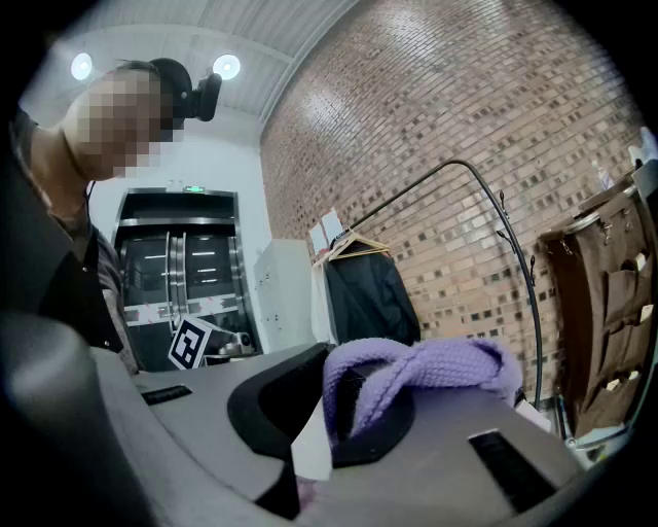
How much more depth does the spot at pixel (351, 220) have than the spot at pixel (448, 296)? Answer in centimeters. Answer in a sentence. The difference in camera distance, the spot at pixel (351, 220) minus the spot at pixel (448, 296), is 53.6cm.
How much more depth does the spot at pixel (319, 224) have than the spot at pixel (423, 170)? Answer in centimeters. Answer in a sentence. The difference in camera distance, the spot at pixel (319, 224) minus the spot at pixel (423, 170), is 81.9cm.
How much more depth does the spot at pixel (312, 212) have than the spot at pixel (431, 210)? Answer in centimeters. Answer in a sentence. The difference in camera distance, the spot at pixel (312, 212) minus the spot at pixel (431, 210), is 89.8cm.
What depth does the camera see the spot at pixel (404, 152) at? Answer in centimeters. Tell me briefly. The depth of the spot at pixel (404, 152) is 90.5cm.
Distance from the spot at pixel (404, 152) to the spot at pixel (423, 170)? Answer in centimeters. Answer in a sentence. The estimated distance from the spot at pixel (404, 152) to the spot at pixel (423, 170) is 20.5cm.
Please determine how far apart the spot at pixel (312, 212) and the spot at pixel (351, 220) are. Answer in centimeters. Answer in a sentence. A string stretched from the spot at pixel (312, 212) to the spot at pixel (351, 220) would measure 60.0cm.
